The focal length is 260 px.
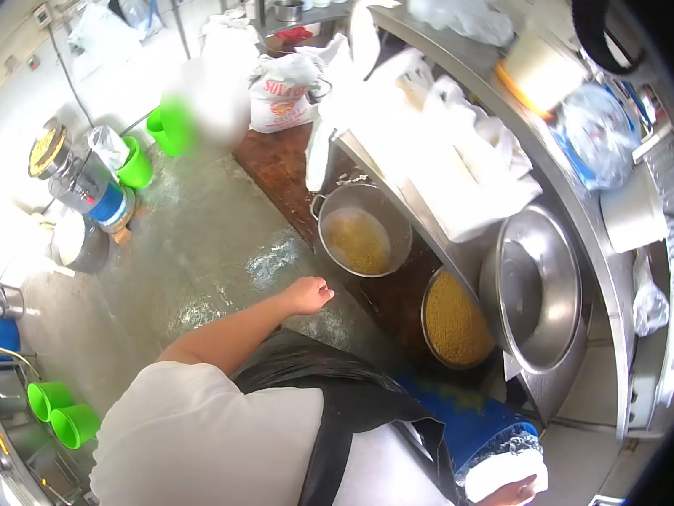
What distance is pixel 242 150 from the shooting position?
1.50 metres

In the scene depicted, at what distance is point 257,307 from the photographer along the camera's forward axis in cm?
44.0

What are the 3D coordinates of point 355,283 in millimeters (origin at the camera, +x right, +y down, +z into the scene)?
(101, 165, 1404)

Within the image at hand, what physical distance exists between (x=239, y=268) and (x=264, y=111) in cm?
93.1

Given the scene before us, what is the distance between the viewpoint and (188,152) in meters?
1.46

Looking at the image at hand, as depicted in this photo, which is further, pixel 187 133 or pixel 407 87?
pixel 187 133

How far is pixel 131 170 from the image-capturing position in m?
1.21

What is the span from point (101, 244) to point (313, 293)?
5.168 ft

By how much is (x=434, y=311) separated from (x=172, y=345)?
1149 millimetres

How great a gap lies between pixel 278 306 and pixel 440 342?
3.275 feet

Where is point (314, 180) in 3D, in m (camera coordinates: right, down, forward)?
(-0.086, -0.290, 1.016)

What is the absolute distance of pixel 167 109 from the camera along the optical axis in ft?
4.09

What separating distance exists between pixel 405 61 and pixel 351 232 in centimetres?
92.0

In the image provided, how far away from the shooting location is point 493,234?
0.72 metres

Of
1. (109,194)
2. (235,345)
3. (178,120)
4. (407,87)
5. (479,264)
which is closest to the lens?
(235,345)

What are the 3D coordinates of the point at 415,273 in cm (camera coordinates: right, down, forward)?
(39.7, 10.3, 126.6)

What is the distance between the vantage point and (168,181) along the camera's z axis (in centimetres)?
141.2

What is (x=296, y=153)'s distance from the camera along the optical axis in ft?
5.10

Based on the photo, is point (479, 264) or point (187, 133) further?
point (187, 133)

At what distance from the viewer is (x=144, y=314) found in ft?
3.98

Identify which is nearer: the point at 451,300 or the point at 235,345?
the point at 235,345

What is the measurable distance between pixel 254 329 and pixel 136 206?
154.4cm

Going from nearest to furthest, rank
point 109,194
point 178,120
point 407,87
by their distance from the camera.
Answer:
point 407,87 → point 109,194 → point 178,120
